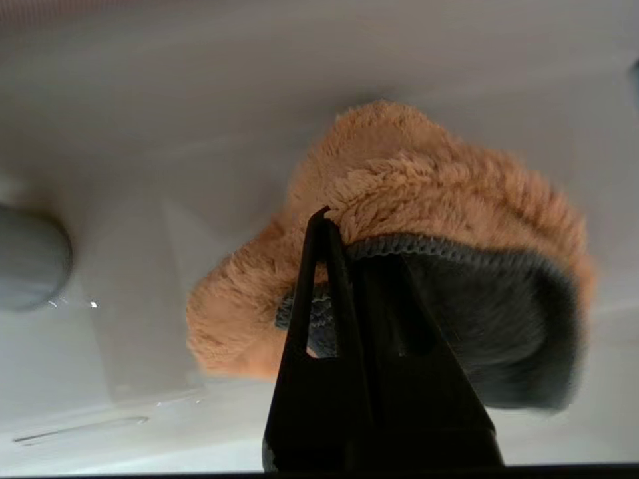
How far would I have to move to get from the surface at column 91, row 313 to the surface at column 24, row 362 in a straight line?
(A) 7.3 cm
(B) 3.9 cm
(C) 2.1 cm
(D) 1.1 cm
(B)

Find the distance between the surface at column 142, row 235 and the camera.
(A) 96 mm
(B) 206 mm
(B)

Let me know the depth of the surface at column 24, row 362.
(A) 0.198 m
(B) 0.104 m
(A)

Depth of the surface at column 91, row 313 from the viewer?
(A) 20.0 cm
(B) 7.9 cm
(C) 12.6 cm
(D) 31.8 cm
(A)

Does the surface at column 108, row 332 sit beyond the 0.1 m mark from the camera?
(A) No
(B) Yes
(B)

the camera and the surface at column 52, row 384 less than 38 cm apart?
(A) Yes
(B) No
(A)

